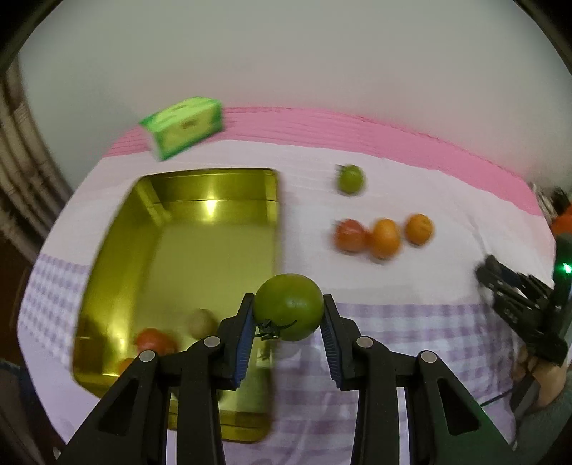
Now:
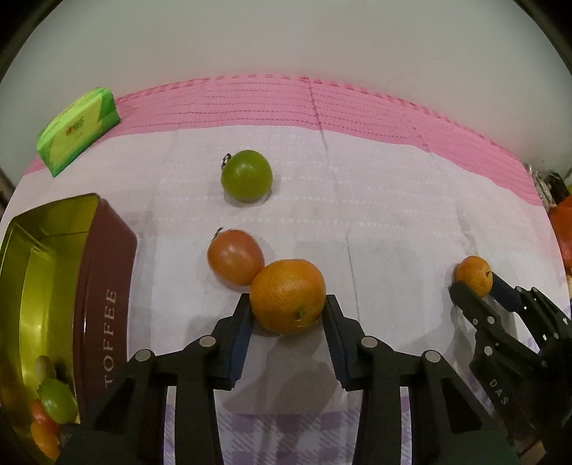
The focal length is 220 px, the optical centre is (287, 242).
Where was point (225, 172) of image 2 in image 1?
[342, 175]
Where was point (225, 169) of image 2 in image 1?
[342, 174]
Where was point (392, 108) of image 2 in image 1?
[422, 143]
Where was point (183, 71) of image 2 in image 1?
[270, 99]
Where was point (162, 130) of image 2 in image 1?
[273, 143]
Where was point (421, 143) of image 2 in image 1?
[442, 167]
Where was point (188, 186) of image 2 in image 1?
[312, 181]
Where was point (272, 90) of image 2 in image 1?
[344, 125]
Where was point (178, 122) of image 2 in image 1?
[285, 139]
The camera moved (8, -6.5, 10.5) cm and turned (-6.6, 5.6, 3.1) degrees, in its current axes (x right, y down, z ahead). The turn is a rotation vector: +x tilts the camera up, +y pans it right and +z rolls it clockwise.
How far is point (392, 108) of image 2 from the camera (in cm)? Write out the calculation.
Match in image 1: (422, 143)
Lens distortion: too large to triangulate
Depth ~ 26.1 cm
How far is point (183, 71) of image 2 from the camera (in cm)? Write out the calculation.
Match in image 1: (270, 99)
Lens distortion: too large to triangulate
Depth ~ 24.4 cm
